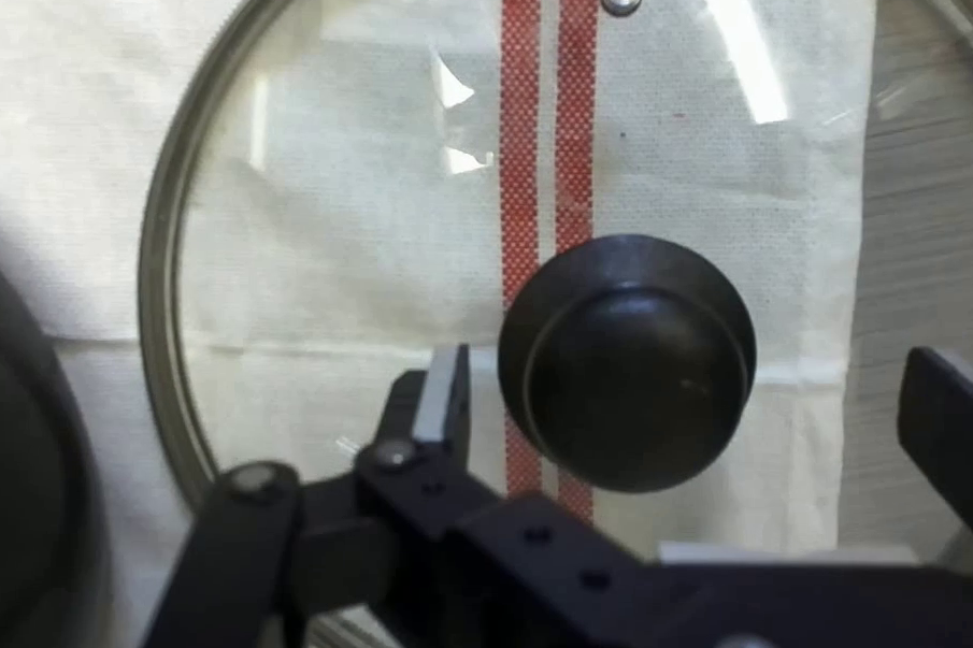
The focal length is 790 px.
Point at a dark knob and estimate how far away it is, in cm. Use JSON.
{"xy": [625, 340], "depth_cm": 15.6}
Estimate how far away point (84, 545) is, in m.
0.206
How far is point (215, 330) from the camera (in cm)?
21.8
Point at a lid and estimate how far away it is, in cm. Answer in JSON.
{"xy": [734, 76], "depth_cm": 19.9}
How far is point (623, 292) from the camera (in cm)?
15.9
